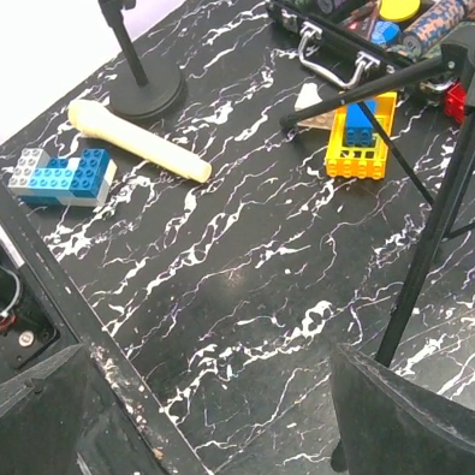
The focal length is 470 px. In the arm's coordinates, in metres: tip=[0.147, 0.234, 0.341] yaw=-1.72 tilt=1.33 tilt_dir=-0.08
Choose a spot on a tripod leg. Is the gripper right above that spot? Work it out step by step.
Tripod leg: at (473, 135)
Going straight down, the gripper lands at: (304, 465)
Gap right in the image ≈ 0.138 m
Gap up in the image ≈ 0.168 m
Image right, in the arm's axes = (cos(yaw), sin(yaw)) = (cos(-1.72), sin(-1.72)) = (-0.149, -0.989)
Image up, in the arm's axes = (-sin(yaw), cos(yaw)) = (0.989, -0.149)
Move = gap right × image right + gap up × image up = 0.138 × (-0.149, -0.989) + 0.168 × (0.989, -0.149) = (0.146, -0.162) m
Goal = tip + move = (0.147, 0.234) + (0.146, -0.162) = (0.293, 0.072) m
Length of the move = √(0.146² + (-0.162)²) = 0.218 m
Lined up (within 0.02 m)? 0.218 ≥ 0.02, so no
